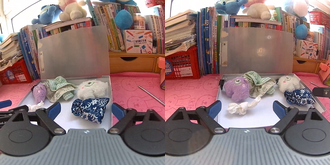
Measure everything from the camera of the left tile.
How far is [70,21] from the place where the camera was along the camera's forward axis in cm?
32.6

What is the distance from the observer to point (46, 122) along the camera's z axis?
0.067m

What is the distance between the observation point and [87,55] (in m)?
0.348

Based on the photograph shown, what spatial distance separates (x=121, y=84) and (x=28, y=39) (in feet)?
1.502

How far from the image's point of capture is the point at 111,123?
0.173 metres

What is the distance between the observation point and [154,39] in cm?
27.4

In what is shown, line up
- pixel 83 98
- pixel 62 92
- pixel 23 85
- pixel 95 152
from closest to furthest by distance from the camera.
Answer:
pixel 95 152, pixel 83 98, pixel 62 92, pixel 23 85

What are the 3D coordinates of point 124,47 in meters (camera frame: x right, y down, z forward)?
(0.182, -0.152, 0.360)

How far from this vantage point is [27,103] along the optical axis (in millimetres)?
306

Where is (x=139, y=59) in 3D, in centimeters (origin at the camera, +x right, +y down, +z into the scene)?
(22.9, -9.4, 32.4)

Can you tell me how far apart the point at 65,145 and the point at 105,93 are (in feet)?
0.820

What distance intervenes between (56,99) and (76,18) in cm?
32.6

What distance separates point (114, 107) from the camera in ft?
0.376

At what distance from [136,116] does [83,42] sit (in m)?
0.324

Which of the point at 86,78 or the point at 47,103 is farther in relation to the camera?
the point at 86,78

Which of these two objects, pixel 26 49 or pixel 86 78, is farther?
pixel 26 49

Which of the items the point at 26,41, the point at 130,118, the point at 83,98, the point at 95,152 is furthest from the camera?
the point at 26,41

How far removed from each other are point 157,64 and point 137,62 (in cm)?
10.0

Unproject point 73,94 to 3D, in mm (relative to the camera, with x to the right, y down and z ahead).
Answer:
(-29, 42, 321)

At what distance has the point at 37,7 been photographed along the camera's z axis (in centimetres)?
45.6

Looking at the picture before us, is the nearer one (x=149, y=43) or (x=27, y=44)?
(x=149, y=43)

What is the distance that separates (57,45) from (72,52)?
0.078 m

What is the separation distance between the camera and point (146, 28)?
275mm
